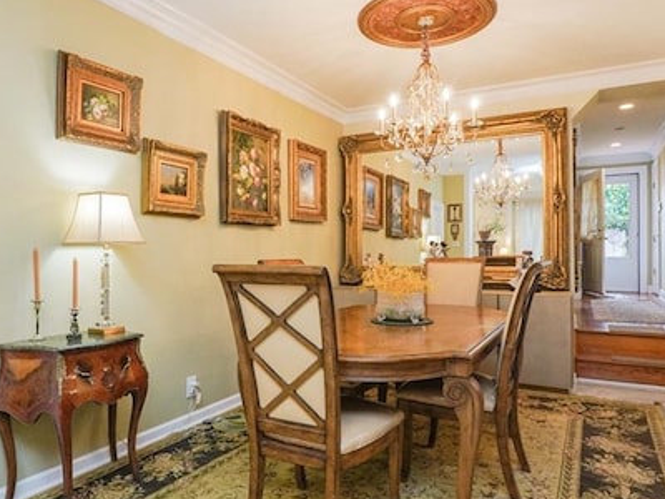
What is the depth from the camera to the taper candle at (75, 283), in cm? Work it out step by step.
Opposite edges: (75, 256), (75, 310)
Real span across the view ≈ 25.8 cm
Span in the image = 310 − 256 = 54 px
Focal length ≈ 490 px
Distance = focal length × real span / span in the image = 490 × 25.8 / 54 = 234.1 cm
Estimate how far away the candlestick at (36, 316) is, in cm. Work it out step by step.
Opposite edges: (37, 299), (37, 337)
Real span across the view ≈ 18.1 cm
Span in the image = 337 − 299 = 38 px
Distance = focal length × real span / span in the image = 490 × 18.1 / 38 = 233.4 cm
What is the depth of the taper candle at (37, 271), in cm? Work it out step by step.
Opposite edges: (35, 247), (37, 302)
Real span across the view ≈ 25.3 cm
Span in the image = √((37 − 35)² + (302 − 247)²) = 55 px
Distance = focal length × real span / span in the image = 490 × 25.3 / 55 = 225.4 cm
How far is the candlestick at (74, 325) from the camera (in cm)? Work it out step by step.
Opposite edges: (74, 308), (74, 343)
Real span across the view ≈ 16.1 cm
Span in the image = 343 − 308 = 35 px
Distance = focal length × real span / span in the image = 490 × 16.1 / 35 = 225.4 cm
